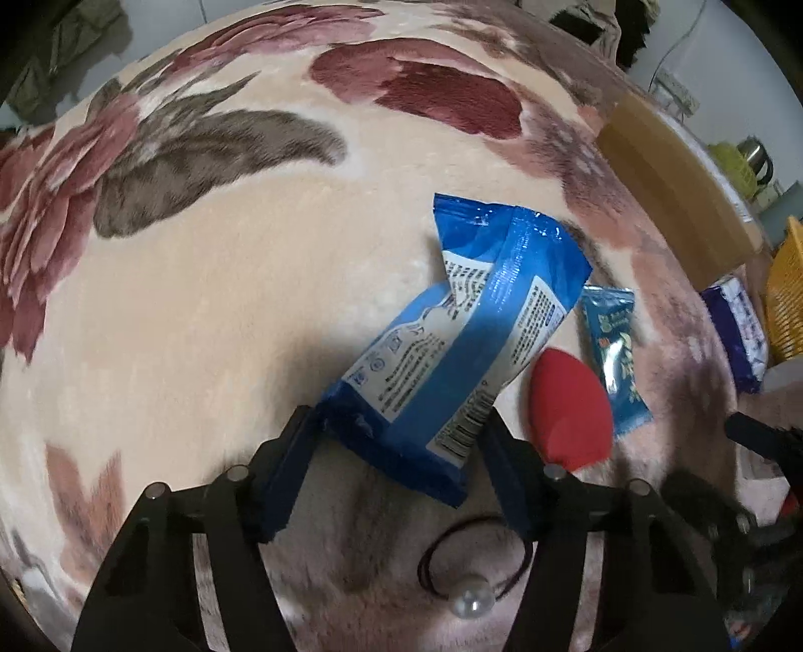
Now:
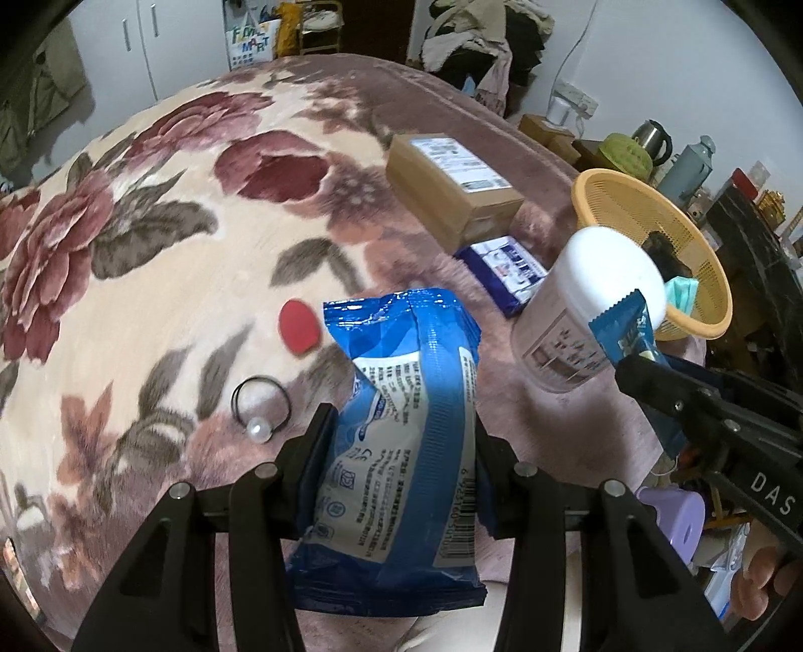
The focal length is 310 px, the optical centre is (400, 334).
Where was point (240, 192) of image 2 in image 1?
[379, 101]
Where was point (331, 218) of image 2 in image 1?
[564, 187]
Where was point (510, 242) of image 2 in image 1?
[739, 288]
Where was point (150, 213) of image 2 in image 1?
[194, 129]
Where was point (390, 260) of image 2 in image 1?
[664, 292]
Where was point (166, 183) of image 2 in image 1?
[224, 90]
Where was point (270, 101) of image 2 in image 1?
[379, 12]
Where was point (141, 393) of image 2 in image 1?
hidden
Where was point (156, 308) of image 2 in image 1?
[199, 320]
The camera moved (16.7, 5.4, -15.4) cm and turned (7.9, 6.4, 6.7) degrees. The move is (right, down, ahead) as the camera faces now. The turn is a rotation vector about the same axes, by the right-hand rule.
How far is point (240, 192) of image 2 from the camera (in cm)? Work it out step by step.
Match in image 1: (379, 101)
Lens distortion: too large to triangulate
Depth by eye ~ 35.6 cm
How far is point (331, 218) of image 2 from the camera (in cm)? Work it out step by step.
Match in image 1: (564, 187)
Lens distortion: too large to triangulate
Depth by eye ~ 35.2 cm
